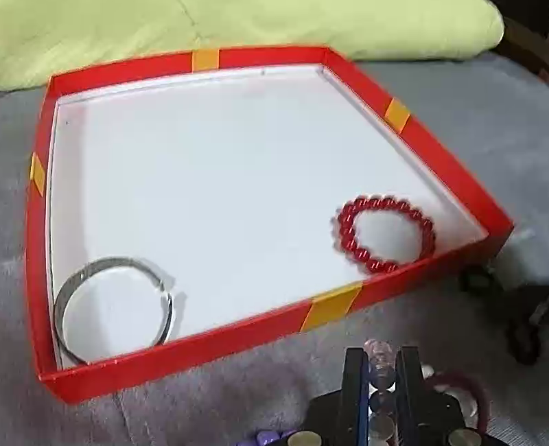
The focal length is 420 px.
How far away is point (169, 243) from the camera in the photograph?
23.1cm

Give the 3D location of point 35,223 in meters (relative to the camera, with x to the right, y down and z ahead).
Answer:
(-0.136, -0.002, 0.209)

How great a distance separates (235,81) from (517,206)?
268mm

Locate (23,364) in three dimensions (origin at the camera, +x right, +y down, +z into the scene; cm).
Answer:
(-13.1, 6.5, 17.7)

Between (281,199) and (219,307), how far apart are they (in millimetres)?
86

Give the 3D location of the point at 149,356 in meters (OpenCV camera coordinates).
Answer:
(-0.053, 0.052, 0.161)

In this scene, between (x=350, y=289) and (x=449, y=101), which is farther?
(x=449, y=101)

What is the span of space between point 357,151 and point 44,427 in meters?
0.270

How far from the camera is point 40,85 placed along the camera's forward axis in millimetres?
359

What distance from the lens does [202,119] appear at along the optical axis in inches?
12.61

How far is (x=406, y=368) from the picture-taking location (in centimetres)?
10.3

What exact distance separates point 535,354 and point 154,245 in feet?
0.743

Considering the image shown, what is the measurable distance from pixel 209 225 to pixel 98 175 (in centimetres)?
9.2

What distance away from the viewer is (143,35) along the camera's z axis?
37.1cm

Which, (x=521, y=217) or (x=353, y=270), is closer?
(x=353, y=270)

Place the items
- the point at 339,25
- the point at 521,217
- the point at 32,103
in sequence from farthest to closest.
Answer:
the point at 339,25 → the point at 32,103 → the point at 521,217

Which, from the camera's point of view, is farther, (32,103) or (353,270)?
(32,103)

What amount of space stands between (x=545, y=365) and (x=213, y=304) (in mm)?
188

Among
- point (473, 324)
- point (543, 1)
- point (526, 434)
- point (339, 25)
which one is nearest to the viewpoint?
point (526, 434)

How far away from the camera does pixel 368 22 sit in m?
0.424

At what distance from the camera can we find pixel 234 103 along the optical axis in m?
0.341

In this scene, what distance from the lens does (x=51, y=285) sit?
20.3 cm

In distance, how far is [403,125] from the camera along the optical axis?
0.314 metres
